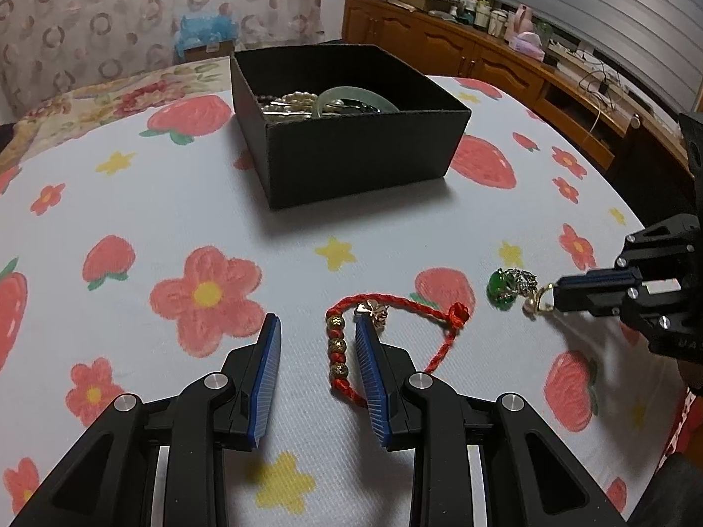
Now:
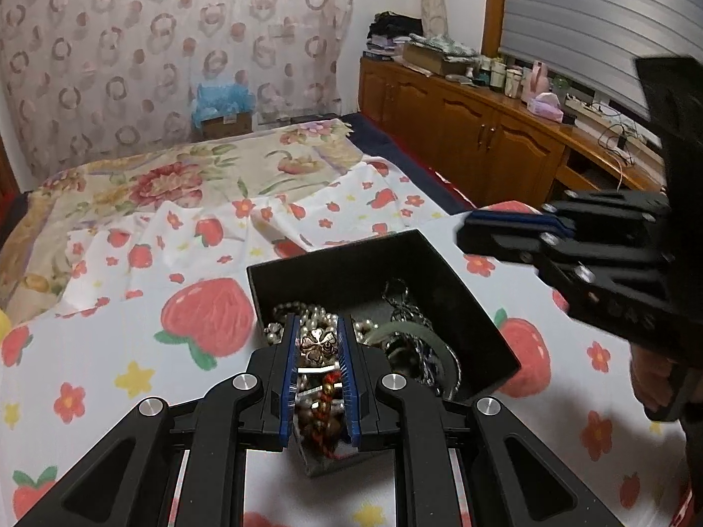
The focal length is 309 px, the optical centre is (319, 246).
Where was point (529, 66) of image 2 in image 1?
[513, 9]
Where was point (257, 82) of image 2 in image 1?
[241, 14]
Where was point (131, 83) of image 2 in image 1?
[115, 18]
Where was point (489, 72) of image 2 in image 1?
[473, 12]
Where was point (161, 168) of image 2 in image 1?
[145, 87]
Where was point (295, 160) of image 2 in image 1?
hidden
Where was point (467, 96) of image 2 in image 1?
[449, 30]
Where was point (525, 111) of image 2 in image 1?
[506, 47]
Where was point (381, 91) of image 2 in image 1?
[365, 25]
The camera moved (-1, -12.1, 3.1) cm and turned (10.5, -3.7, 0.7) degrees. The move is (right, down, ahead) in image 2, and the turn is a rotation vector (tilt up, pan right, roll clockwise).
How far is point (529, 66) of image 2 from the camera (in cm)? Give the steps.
In image 1: (513, 9)
Lens distortion: too large to triangulate
Depth by eye ~ 122.7 cm
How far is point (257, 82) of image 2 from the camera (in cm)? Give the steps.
In image 1: (241, 14)
Lens distortion: too large to triangulate
Depth by eye ~ 173.9 cm
